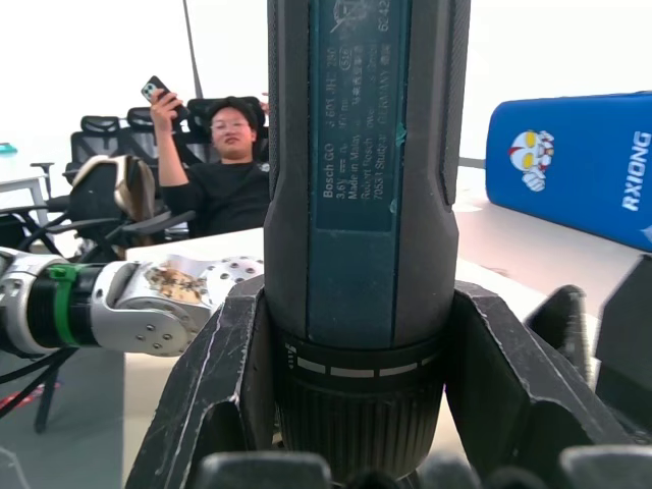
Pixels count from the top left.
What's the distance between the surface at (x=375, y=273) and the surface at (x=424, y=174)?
1.8 centimetres
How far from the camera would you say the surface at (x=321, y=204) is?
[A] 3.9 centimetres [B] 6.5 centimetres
[B] 6.5 centimetres
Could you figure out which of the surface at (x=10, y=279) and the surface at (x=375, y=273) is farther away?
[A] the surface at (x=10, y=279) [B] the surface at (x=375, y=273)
[A] the surface at (x=10, y=279)
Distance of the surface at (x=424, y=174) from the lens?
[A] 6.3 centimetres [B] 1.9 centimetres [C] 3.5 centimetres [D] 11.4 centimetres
[A] 6.3 centimetres
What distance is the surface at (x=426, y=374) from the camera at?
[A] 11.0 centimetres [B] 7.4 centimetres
[B] 7.4 centimetres
